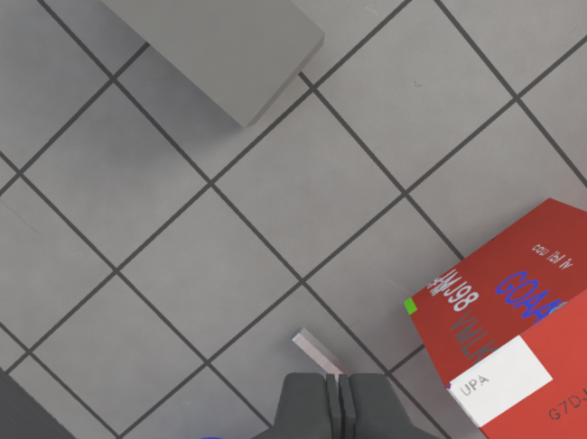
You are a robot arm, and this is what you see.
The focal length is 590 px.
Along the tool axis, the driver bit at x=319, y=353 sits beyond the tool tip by 0.103 m.
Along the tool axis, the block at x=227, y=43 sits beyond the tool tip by 0.071 m.
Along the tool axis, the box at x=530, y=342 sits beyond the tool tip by 0.033 m.
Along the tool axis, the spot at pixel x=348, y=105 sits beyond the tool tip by 0.108 m.
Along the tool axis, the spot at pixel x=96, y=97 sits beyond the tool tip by 0.110 m.
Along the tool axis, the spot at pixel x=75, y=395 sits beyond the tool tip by 0.113 m.
